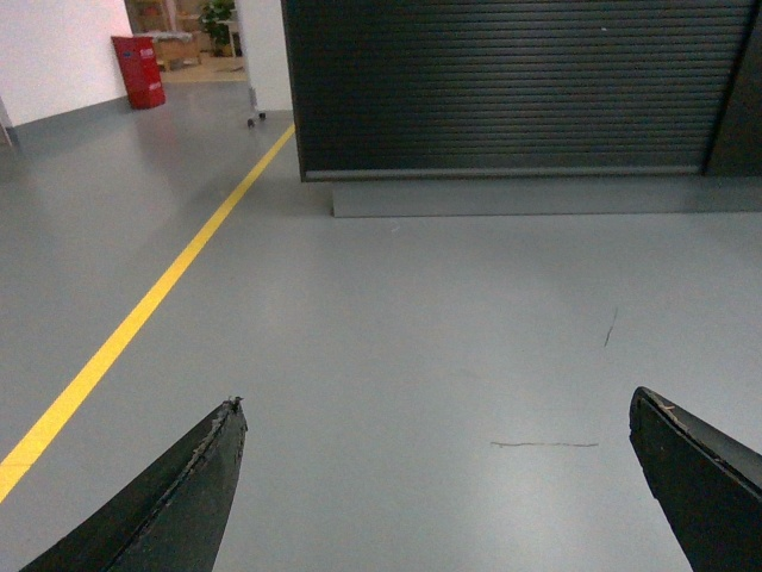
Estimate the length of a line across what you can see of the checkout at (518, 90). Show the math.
True size ≈ 137.3 cm
Endpoints: (292, 90), (729, 90)
Size in pixels = 729 - 292 = 437 px
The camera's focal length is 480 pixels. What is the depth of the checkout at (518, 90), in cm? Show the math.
Distance = focal length * true size / size in pixels = 480 * 137.3 / 437 = 150.8 cm
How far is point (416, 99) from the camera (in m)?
1.499
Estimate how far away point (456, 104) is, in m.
1.508
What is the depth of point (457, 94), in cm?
149.4
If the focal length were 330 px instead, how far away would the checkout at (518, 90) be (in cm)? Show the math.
Distance = focal length * true size / size in pixels = 330 * 137.3 / 437 = 103.7 cm
